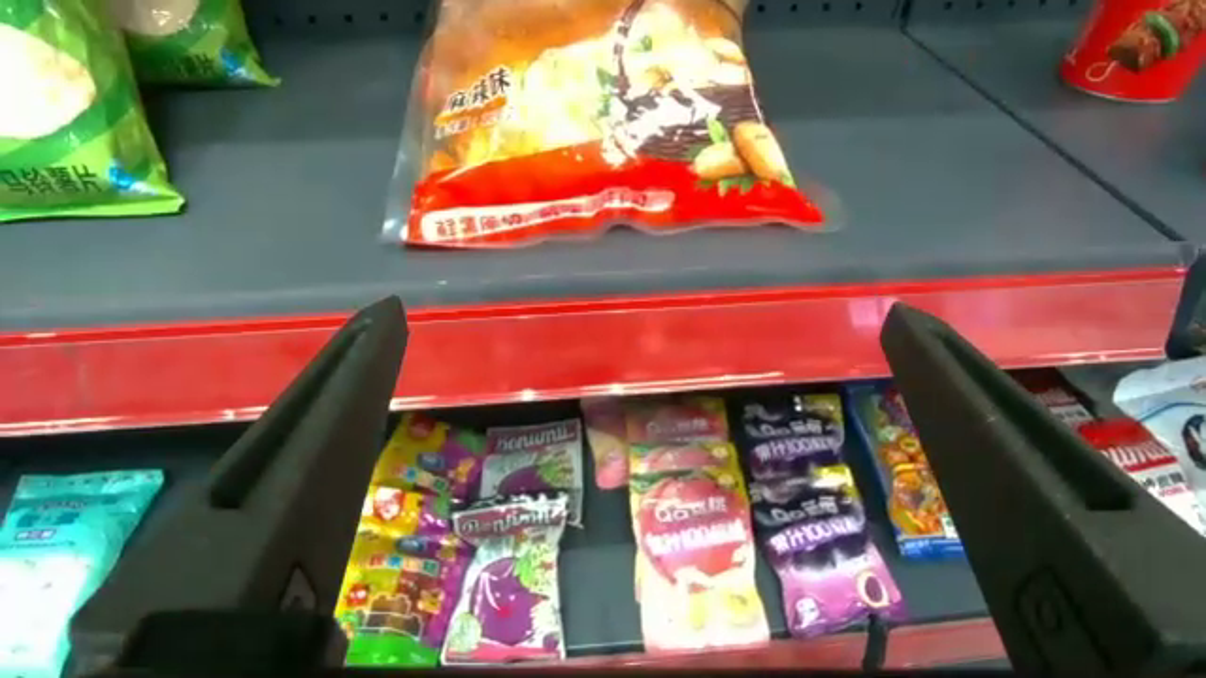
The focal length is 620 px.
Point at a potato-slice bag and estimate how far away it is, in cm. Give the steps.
Location: (603, 113)
Edge pixels: (406, 124), (767, 124)
Span in the image = 767 - 406 = 361 px
Physical span ≈ 15.7 cm
Depth = focal length · physical span / span in the image = 620 · 15.7 / 361 = 27.0 cm
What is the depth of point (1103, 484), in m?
0.082
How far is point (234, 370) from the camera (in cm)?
24.1
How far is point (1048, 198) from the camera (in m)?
0.289
